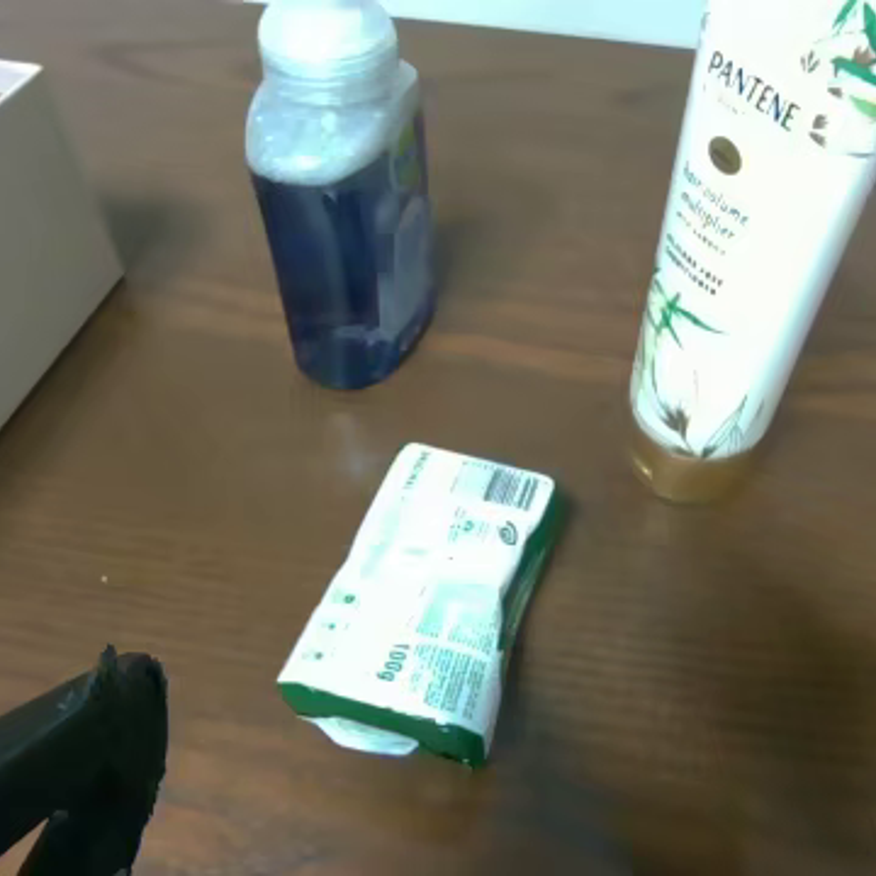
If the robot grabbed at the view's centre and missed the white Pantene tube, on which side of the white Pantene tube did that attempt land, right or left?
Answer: Left.
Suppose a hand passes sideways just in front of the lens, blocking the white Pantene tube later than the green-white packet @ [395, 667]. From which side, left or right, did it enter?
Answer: Left.
